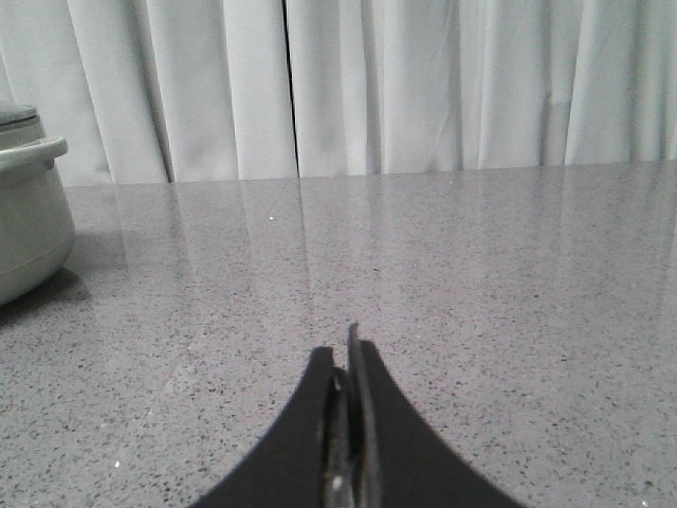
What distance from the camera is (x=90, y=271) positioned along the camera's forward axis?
47.5 centimetres

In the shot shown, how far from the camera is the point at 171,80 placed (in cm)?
73.7

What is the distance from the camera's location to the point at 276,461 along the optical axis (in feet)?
0.23

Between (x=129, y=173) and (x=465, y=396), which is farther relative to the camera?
(x=129, y=173)

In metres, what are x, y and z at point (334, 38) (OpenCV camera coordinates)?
(-0.001, -0.275, 0.710)

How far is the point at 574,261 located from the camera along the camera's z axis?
436mm

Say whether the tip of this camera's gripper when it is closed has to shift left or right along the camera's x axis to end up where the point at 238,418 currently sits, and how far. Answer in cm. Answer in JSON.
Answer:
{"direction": "left", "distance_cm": 5.3}

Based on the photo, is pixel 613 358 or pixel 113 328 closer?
pixel 613 358

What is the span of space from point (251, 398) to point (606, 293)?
10.37 inches

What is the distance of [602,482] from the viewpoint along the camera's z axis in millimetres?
219

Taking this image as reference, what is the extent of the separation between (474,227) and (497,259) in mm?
92

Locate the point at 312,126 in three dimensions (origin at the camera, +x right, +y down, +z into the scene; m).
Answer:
(-0.033, -0.167, 0.756)

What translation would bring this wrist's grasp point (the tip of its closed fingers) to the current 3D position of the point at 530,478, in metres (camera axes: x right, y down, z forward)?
(0.080, 0.068, 0.106)

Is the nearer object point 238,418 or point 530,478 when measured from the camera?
point 530,478

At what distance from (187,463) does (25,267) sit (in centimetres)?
23.6

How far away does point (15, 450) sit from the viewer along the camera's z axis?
258 mm

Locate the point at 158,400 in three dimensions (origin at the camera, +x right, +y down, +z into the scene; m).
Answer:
(-0.098, 0.088, 0.289)

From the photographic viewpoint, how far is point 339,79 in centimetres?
73.2

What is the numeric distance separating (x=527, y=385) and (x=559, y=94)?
567 millimetres

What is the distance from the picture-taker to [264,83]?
733 millimetres

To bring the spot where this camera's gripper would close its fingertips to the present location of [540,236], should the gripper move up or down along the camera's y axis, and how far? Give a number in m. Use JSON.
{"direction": "up", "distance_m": 0.037}

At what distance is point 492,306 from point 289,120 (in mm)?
477

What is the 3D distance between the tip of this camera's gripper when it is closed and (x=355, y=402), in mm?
26

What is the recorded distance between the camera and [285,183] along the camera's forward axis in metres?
0.76

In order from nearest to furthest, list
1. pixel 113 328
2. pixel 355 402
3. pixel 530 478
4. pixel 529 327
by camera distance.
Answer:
pixel 355 402 < pixel 530 478 < pixel 529 327 < pixel 113 328

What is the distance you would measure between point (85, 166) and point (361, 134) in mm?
420

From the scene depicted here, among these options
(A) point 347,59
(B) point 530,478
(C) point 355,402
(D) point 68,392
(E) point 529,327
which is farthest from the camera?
(A) point 347,59
